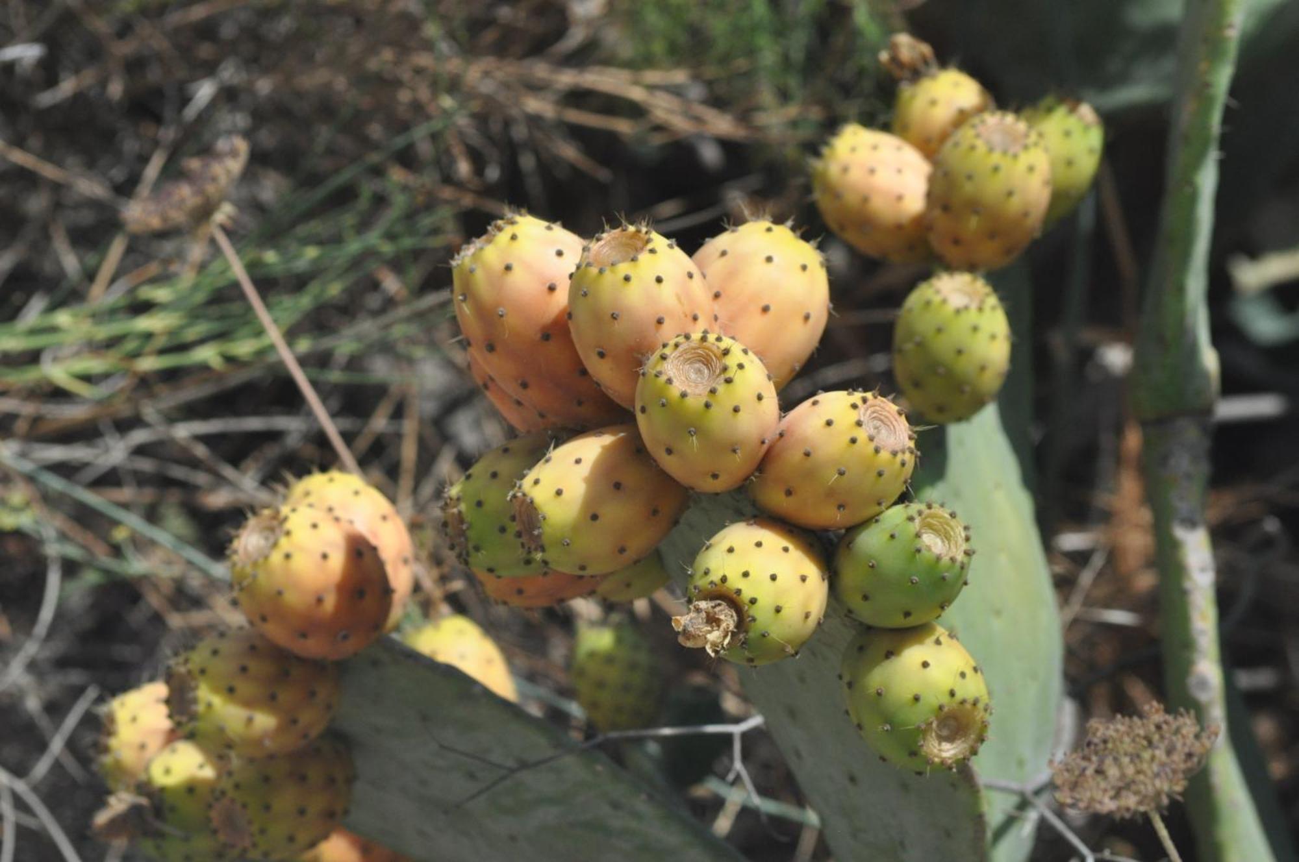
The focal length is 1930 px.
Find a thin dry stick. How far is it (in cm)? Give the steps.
Pixel: (284, 352)
Edges: (212, 224), (357, 474)
Span in pixels = √((357 − 212)² + (474 − 224)²) = 289 px
Real span ≈ 11.3 cm
Distance from the camera = focal length × real span ÷ span in pixels = 1930 × 11.3 ÷ 289 = 75.5 cm
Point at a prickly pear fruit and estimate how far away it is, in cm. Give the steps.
Pixel: (526, 319)
Edges: (492, 223), (565, 423)
Span in pixels = √((565 − 492)² + (423 − 223)²) = 213 px
Real span ≈ 6.6 cm
Distance from the camera = focal length × real span ÷ span in pixels = 1930 × 6.6 ÷ 213 = 59.8 cm
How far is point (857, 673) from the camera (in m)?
0.583
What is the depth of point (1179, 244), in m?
0.759
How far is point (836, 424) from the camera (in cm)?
56.7
